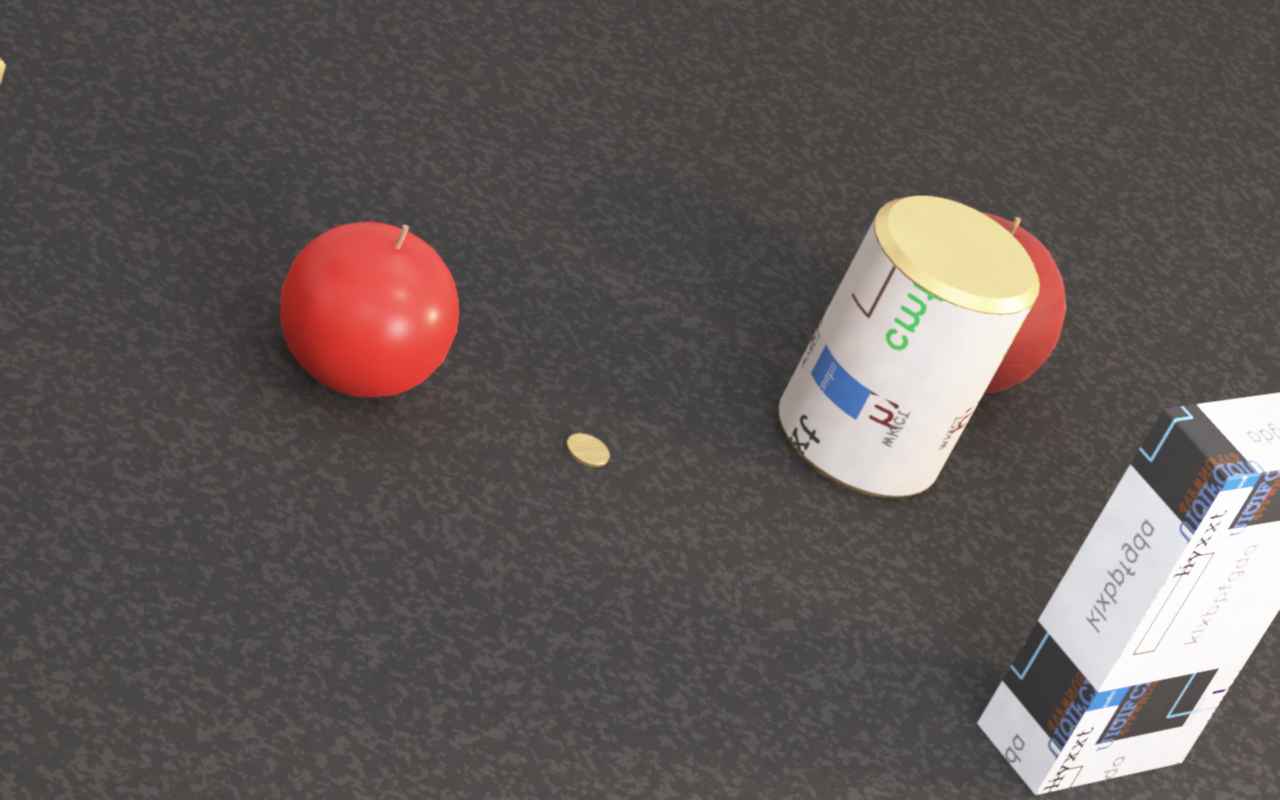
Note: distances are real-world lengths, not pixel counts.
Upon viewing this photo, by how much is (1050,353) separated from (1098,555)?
0.243 m

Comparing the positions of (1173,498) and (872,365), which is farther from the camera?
(872,365)

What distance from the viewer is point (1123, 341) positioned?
1.896 metres

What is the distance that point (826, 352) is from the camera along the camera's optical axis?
170.0 centimetres

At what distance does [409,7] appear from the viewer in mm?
1883

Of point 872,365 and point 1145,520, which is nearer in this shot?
point 1145,520

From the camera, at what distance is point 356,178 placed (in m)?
1.757

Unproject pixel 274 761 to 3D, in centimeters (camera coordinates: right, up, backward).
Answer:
(-12.9, -12.8, -145.1)

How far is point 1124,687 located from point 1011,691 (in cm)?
4.9

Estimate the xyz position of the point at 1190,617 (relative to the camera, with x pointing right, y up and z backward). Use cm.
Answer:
(21.1, -8.3, -157.2)

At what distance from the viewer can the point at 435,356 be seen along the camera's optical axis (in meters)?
1.615

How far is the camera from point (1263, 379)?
6.294 ft

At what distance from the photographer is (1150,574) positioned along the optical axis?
1.546m

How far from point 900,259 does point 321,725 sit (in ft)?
1.107

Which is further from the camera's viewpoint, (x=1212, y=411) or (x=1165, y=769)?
(x=1165, y=769)

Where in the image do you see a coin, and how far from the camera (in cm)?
[587,450], 166.5 cm

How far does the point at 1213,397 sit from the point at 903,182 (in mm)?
178

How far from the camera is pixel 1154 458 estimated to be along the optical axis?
153.9cm
